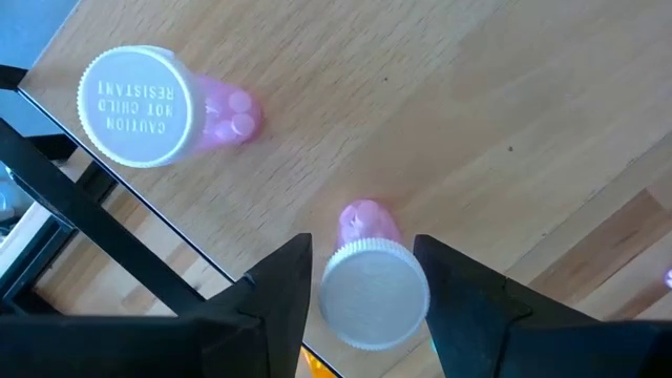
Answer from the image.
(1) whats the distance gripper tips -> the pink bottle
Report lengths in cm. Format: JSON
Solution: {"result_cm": 3.2}
